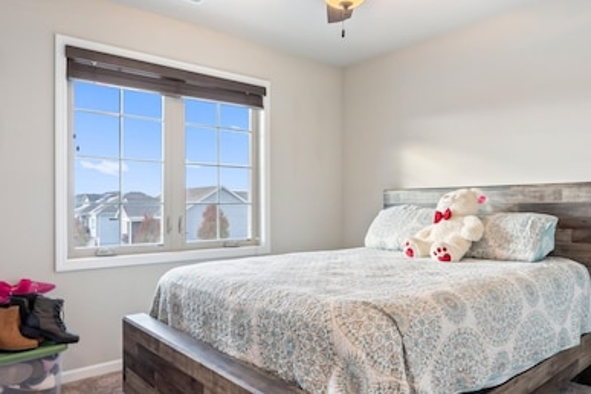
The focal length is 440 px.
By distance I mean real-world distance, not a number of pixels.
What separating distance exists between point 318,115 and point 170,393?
9.37ft

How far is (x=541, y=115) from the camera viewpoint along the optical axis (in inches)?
113

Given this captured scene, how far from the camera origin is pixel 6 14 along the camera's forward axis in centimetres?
263

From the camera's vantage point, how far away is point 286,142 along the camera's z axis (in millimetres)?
3900

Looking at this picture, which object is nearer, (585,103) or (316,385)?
(316,385)

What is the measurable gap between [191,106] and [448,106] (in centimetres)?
200

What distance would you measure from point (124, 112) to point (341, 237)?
89.3 inches

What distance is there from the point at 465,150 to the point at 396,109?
2.58 feet

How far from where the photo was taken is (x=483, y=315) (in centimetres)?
168

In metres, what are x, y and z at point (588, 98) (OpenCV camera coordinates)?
(1.83, -0.61, 2.67)

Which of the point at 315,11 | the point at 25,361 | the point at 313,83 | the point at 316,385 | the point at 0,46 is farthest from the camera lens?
the point at 313,83

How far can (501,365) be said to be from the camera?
1.70 m

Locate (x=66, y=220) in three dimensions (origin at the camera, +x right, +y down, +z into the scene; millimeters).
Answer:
(-1416, 149, 2789)

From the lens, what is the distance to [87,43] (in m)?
2.88

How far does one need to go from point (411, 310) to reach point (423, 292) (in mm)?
187

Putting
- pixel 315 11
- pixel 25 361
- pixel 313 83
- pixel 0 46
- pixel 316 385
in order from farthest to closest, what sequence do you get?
pixel 313 83, pixel 315 11, pixel 0 46, pixel 25 361, pixel 316 385

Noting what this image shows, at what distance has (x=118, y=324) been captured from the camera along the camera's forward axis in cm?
299

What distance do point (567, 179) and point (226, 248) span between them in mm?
2466

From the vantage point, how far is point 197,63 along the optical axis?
3.36 metres

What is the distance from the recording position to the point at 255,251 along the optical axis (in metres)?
3.67

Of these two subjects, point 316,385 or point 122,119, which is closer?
point 316,385

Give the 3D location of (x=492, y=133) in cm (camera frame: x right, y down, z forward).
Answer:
(143, -46, 313)

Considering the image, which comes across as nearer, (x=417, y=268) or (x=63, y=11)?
(x=417, y=268)
